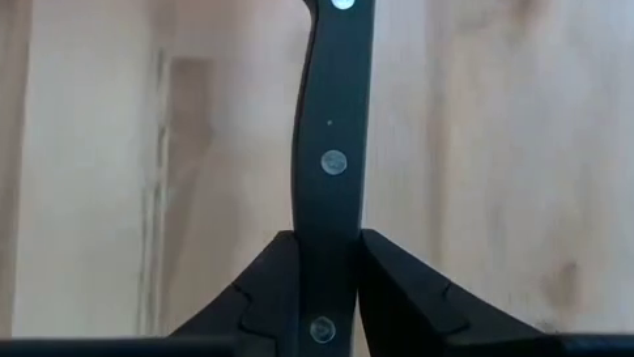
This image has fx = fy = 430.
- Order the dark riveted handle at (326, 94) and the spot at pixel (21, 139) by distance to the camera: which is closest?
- It's the dark riveted handle at (326, 94).
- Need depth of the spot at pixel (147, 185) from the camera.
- Roughly 130 millimeters from the viewpoint.
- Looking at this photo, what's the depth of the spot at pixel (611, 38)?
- Roughly 146 millimeters.
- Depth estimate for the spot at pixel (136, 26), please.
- Somewhere near 130 millimeters.
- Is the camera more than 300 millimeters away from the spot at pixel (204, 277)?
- no
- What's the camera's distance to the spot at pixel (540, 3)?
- Looks like 143 millimeters.
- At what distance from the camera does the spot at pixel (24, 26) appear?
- That's 127 millimeters.
